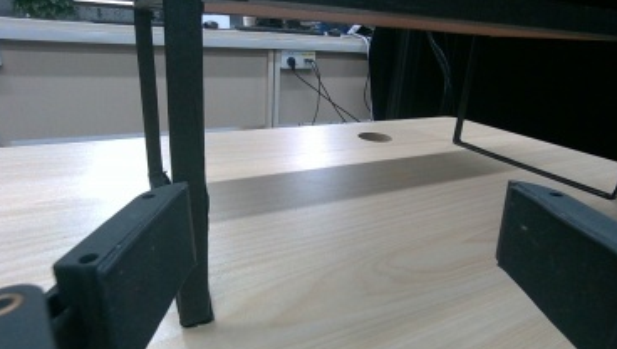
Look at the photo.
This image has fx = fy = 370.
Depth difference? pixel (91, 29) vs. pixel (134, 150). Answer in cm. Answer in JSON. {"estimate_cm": 76.3}
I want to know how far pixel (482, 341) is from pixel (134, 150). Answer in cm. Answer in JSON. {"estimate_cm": 44.0}
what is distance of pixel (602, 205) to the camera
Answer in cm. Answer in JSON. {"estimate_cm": 38.0}
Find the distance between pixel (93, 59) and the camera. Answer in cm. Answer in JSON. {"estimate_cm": 126.1}
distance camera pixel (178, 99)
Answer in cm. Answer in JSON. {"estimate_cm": 16.8}
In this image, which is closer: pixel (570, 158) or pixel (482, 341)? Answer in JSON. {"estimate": "pixel (482, 341)"}
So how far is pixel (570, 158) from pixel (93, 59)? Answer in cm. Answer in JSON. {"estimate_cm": 139.8}
